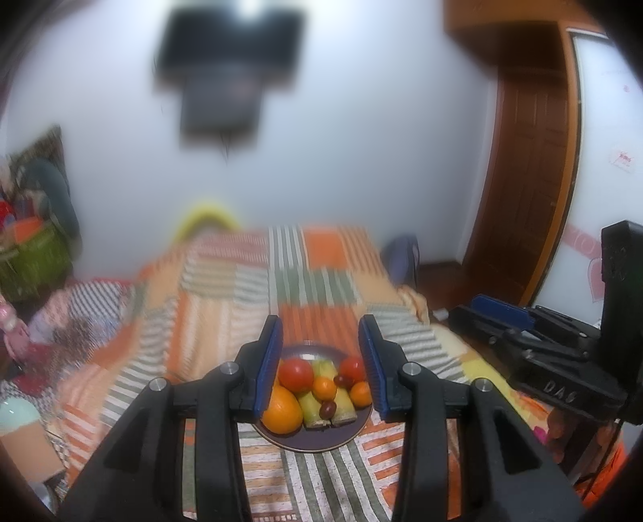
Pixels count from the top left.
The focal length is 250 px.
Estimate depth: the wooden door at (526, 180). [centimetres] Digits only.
135
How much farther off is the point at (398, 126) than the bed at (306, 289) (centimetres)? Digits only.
81
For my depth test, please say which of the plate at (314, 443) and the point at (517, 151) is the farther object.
point at (517, 151)
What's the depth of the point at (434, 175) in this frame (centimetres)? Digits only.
164
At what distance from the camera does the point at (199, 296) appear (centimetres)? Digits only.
46
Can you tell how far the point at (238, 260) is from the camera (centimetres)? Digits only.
56
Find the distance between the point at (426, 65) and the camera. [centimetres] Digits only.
120
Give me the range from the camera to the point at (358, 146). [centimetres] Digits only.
135
